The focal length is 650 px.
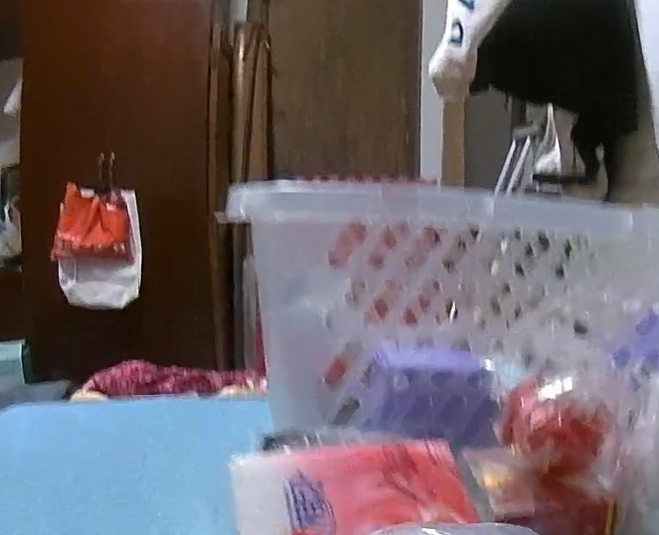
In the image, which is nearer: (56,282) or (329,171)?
(56,282)

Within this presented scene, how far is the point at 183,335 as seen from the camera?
2.453 m

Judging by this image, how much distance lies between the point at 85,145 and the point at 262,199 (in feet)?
7.722

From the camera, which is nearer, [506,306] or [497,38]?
[506,306]

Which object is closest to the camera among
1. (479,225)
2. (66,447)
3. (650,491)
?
(650,491)

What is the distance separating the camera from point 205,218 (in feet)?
7.997

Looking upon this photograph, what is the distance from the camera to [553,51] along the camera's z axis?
1.315 m

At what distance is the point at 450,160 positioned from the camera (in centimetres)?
295.3

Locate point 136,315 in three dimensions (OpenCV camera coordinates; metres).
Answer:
(-0.742, 0.153, 2.435)

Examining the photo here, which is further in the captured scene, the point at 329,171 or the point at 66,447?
the point at 329,171

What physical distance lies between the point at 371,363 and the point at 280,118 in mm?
2735

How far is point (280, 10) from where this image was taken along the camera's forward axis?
2899 millimetres

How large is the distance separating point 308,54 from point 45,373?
5.775 feet

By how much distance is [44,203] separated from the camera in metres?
2.397

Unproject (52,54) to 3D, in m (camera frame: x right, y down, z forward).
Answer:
(-1.115, -0.893, 2.354)

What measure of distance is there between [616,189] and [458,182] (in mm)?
1482

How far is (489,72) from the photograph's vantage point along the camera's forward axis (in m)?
1.303

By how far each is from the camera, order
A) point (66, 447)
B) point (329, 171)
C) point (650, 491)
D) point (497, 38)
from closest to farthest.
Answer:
point (650, 491)
point (66, 447)
point (497, 38)
point (329, 171)

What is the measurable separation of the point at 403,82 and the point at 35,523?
9.581ft

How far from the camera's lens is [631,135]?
4.540 ft

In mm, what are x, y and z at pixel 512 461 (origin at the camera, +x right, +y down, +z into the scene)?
(67, 70, 225)

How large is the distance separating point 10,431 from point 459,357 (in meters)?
0.266

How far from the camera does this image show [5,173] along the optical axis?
281.2 centimetres
